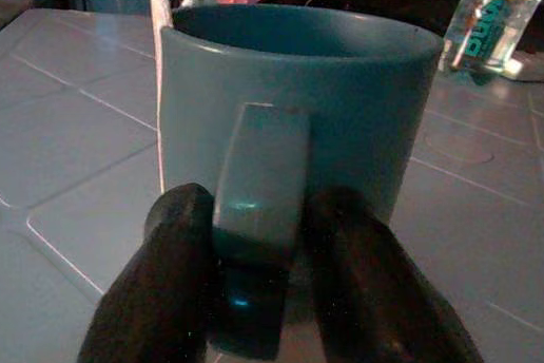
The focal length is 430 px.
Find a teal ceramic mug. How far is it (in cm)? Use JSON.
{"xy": [288, 101], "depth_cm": 9.3}
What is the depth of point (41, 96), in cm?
29.9
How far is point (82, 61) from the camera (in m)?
0.370
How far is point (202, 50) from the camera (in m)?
0.097
